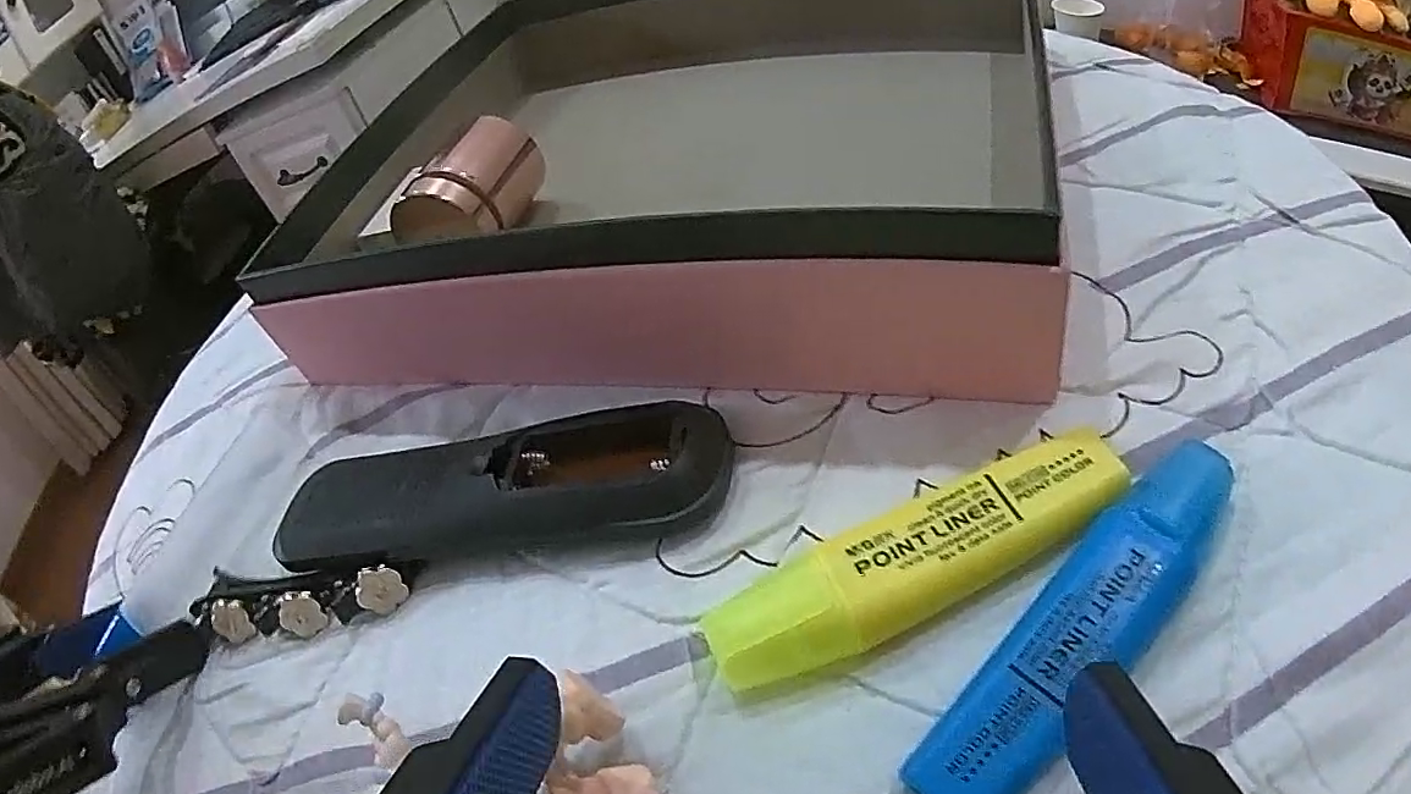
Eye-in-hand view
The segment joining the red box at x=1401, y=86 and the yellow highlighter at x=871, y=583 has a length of forty-two inches.
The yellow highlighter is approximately one inch in width.
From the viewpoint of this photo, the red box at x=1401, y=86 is twenty-six inches away.
